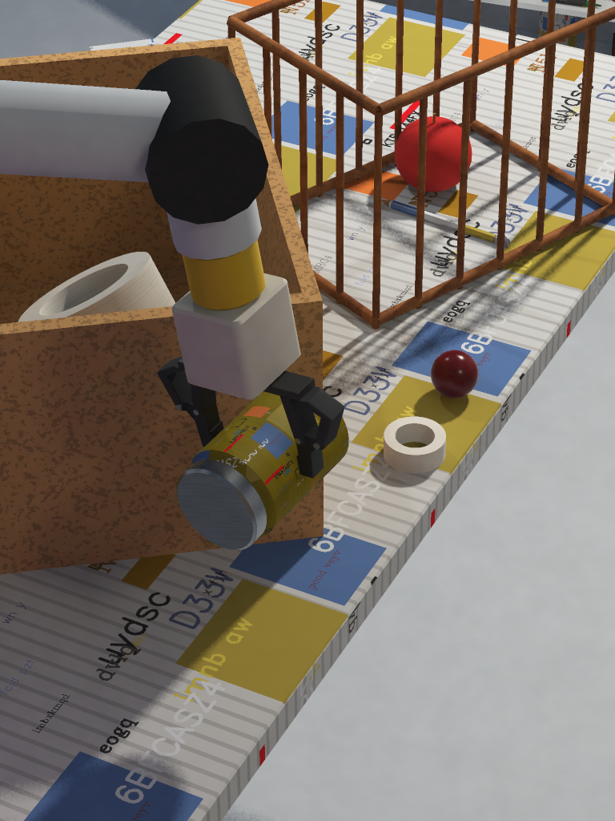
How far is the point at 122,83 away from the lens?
1.904 m

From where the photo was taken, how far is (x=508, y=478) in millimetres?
3189

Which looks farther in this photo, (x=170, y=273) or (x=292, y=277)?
(x=170, y=273)

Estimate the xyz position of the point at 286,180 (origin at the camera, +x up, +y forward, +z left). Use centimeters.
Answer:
(21.9, 214.5, 2.0)

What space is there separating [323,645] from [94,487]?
20.6cm

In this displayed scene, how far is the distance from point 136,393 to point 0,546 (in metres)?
0.169

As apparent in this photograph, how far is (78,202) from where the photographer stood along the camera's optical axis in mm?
1967

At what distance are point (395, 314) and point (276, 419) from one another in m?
0.460

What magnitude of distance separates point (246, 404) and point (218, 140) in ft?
1.098

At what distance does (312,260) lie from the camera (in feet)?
6.680

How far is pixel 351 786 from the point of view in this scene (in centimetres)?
272.3

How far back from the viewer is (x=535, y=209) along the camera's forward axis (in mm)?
2101

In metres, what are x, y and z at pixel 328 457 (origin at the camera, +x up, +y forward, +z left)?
(-0.032, 1.531, -0.014)

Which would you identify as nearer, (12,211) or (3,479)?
(3,479)

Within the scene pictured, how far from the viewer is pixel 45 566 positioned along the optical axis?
1.702 m

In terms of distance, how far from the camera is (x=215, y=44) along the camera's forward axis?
190.2 cm

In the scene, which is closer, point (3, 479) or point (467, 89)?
point (3, 479)
